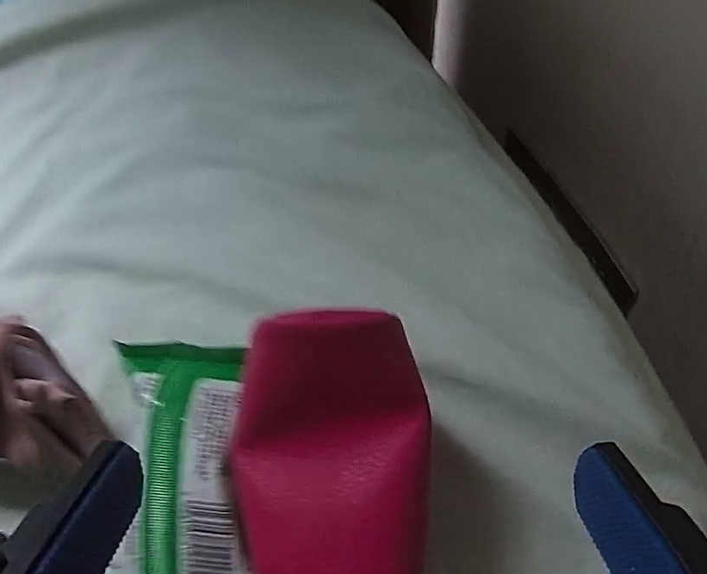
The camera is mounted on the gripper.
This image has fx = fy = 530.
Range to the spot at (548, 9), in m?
Approximately 0.436 meters

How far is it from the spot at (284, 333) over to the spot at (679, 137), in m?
Approximately 0.359 meters

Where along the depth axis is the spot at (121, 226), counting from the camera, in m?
Approximately 0.272 meters

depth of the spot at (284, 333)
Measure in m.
Approximately 0.138 meters

